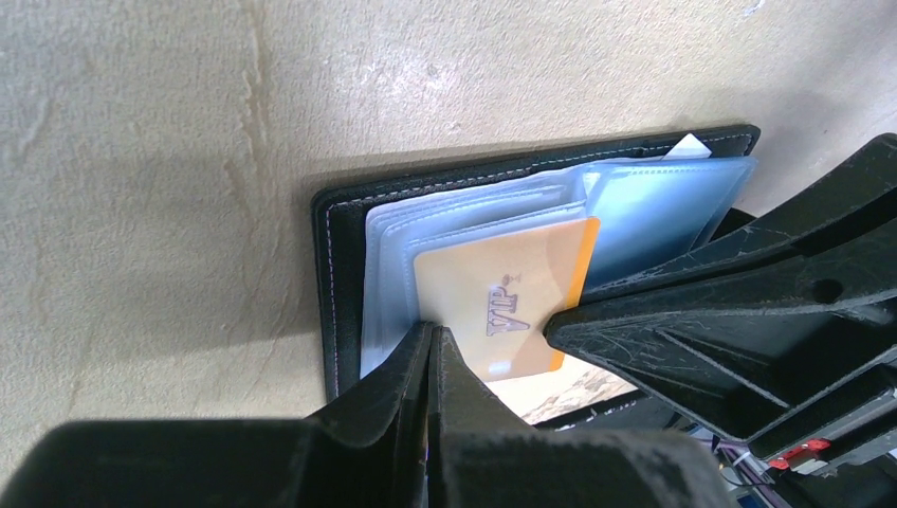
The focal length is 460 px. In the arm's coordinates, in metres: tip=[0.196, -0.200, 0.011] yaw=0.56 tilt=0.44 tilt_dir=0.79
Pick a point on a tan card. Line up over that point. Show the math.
Tan card: pixel (499, 280)
Where the gripper would land: (420, 312)
Error right in the picture ~ 0.022 m
Error up in the picture ~ 0.018 m
Picture right, in the arm's axes = (cos(yaw), sin(yaw)) = (cos(0.56), sin(0.56)) = (0.847, 0.531)
Picture up, in the arm's axes = (-sin(yaw), cos(yaw)) = (-0.531, 0.847)
Move = error right * picture right + error up * picture up = 0.022 * (0.847, 0.531) + 0.018 * (-0.531, 0.847) = (0.009, 0.027) m
New position = tip + move = (0.196, -0.200) + (0.009, 0.027) = (0.205, -0.173) m
Length of the move = sqrt(0.009**2 + 0.027**2) = 0.028 m
Lined up to begin with (within 0.02 m)? 0.028 >= 0.02, so no
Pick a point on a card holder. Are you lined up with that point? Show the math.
Card holder: pixel (341, 205)
Where the gripper would land: (420, 312)
Error right in the picture ~ -0.020 m
Error up in the picture ~ 0.055 m
Picture right, in the arm's axes = (cos(yaw), sin(yaw)) = (cos(0.56), sin(0.56)) = (0.847, 0.531)
Picture up, in the arm's axes = (-sin(yaw), cos(yaw)) = (-0.531, 0.847)
Move = error right * picture right + error up * picture up = -0.020 * (0.847, 0.531) + 0.055 * (-0.531, 0.847) = (-0.046, 0.036) m
New position = tip + move = (0.196, -0.200) + (-0.046, 0.036) = (0.150, -0.164) m
Length of the move = sqrt((-0.046)**2 + 0.036**2) = 0.058 m
Lined up (within 0.02 m)? 0.058 >= 0.02, so no
